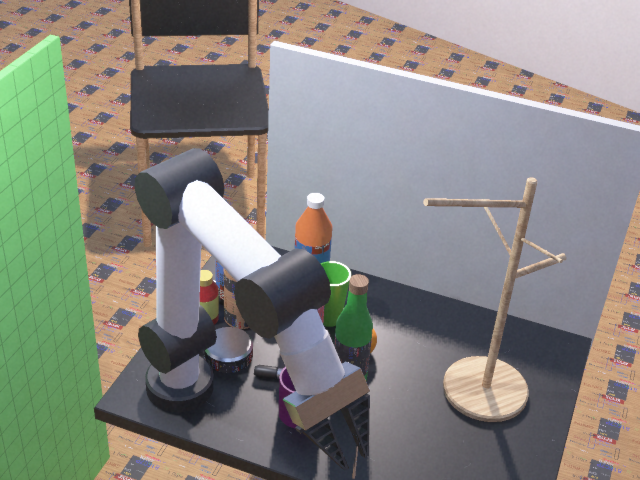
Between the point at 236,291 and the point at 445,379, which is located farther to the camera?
the point at 445,379

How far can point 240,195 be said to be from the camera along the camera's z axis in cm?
361.3

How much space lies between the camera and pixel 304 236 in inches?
70.10

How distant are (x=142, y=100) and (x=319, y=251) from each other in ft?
5.223

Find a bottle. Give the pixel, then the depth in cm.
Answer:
(355, 326), 158.8 cm

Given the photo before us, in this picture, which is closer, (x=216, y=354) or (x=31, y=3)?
(x=216, y=354)

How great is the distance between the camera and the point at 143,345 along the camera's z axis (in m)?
1.594

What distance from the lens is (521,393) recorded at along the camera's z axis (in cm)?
168.6

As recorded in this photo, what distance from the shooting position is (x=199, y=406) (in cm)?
163.8

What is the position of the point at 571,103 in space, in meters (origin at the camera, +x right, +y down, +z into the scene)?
(1.073, -0.582, 4.260)

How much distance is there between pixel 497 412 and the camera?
1.650 meters

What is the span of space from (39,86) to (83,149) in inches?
76.88

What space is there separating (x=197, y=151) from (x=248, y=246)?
185 mm

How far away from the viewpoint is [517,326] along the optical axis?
1837 millimetres

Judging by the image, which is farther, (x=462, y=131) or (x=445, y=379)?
(x=462, y=131)

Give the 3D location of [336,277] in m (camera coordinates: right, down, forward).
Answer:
(0.030, 0.068, 1.801)

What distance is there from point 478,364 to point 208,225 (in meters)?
0.635

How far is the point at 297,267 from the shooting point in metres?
1.268

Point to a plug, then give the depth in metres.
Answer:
(267, 372), 1.687 metres
